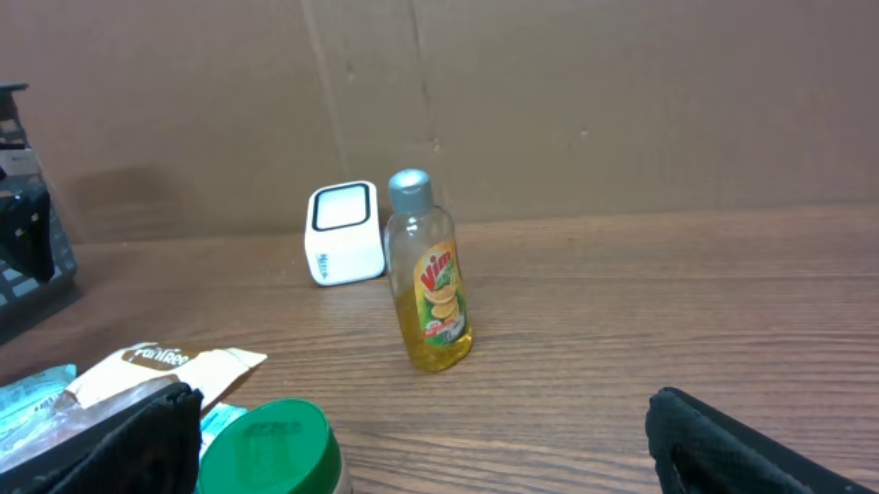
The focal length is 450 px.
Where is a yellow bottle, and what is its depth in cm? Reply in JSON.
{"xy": [419, 232], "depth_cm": 33.0}
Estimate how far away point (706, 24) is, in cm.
47.0
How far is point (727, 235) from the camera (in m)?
0.49
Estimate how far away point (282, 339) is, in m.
0.45
